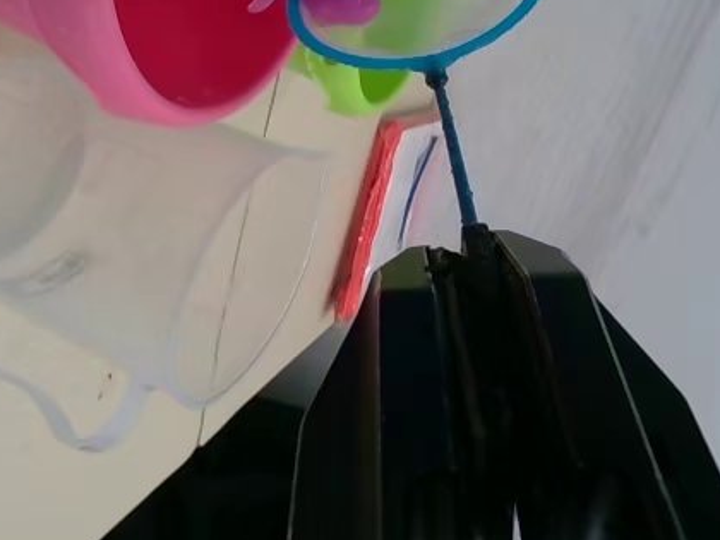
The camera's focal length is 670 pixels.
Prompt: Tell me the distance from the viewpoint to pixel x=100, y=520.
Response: 45.3 cm

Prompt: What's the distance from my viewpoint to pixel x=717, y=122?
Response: 68.9 cm

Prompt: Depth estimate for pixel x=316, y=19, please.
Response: 18.7 cm

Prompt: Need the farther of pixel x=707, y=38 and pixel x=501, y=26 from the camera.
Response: pixel x=707, y=38

